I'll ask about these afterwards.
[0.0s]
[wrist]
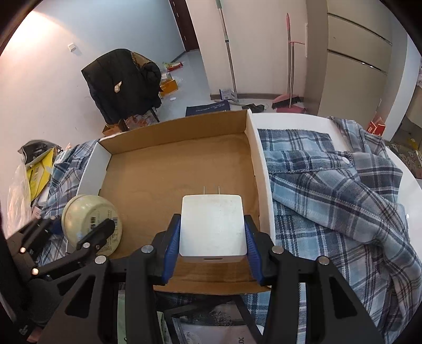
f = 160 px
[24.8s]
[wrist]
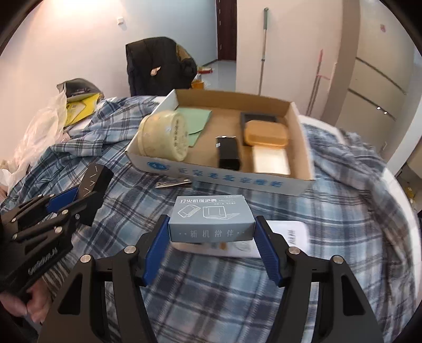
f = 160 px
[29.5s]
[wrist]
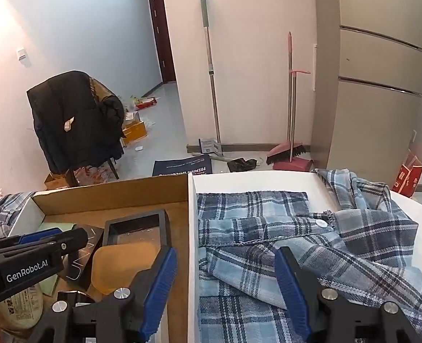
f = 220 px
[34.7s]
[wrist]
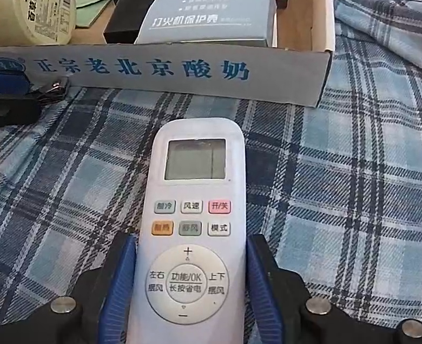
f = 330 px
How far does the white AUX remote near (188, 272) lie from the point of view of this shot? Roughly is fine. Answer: 11 centimeters
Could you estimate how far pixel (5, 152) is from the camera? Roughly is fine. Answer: 17 centimeters
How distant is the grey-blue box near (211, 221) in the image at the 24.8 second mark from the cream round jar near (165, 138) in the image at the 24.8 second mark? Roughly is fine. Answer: 11 centimeters
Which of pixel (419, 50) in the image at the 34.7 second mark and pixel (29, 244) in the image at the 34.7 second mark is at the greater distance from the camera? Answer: Pixel (419, 50) in the image at the 34.7 second mark
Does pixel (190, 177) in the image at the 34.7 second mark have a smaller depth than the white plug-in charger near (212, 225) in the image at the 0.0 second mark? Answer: No
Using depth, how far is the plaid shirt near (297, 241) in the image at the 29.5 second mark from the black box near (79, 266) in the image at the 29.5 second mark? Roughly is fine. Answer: 21 centimeters
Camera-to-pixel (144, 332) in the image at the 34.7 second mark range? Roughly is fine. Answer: 10 centimeters
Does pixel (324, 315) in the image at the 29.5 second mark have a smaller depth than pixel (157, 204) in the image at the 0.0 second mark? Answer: Yes
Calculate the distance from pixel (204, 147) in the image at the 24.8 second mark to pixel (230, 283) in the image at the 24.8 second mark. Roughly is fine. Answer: 19 centimeters
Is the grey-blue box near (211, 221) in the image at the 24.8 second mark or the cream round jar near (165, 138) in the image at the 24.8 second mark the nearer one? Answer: The grey-blue box
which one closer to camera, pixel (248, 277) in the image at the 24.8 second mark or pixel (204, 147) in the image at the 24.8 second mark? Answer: Pixel (248, 277) in the image at the 24.8 second mark
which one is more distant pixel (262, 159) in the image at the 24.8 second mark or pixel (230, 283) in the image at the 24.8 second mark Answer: Pixel (262, 159) in the image at the 24.8 second mark
